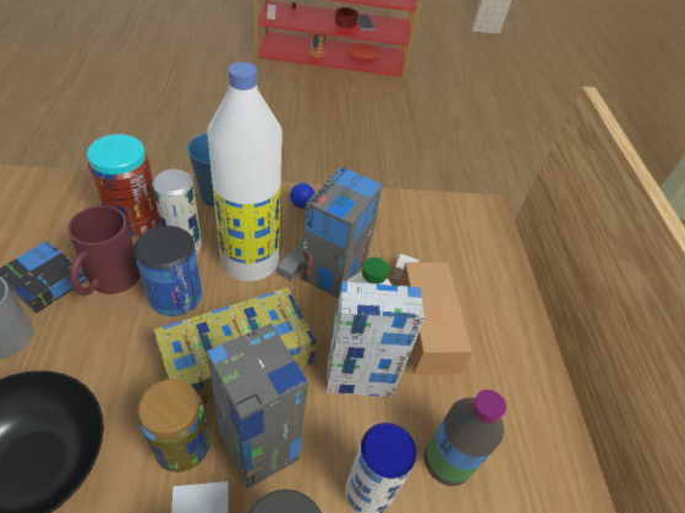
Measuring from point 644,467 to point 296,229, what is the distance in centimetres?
56.9

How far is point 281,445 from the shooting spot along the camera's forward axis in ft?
1.73

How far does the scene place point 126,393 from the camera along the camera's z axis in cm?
62.3

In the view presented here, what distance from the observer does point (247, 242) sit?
2.286ft

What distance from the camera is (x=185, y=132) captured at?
2.02 meters

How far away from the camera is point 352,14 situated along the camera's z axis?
95.45 inches

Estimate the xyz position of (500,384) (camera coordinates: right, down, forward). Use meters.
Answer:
(0.211, 0.170, 0.693)

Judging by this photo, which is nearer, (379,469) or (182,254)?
(379,469)

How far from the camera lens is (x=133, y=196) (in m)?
0.73

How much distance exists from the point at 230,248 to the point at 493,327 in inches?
15.47

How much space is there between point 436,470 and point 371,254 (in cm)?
34.7

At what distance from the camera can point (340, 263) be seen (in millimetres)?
701

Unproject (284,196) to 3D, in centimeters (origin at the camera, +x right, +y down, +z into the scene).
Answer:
(-10.0, -10.4, 89.1)

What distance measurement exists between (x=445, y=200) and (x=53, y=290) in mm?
640

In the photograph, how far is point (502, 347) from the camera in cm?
73.2

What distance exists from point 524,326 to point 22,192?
2.678 ft

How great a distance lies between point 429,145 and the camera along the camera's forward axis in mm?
2131

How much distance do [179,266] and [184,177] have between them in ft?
0.44

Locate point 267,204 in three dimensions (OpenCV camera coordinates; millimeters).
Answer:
(-97, -67, 660)
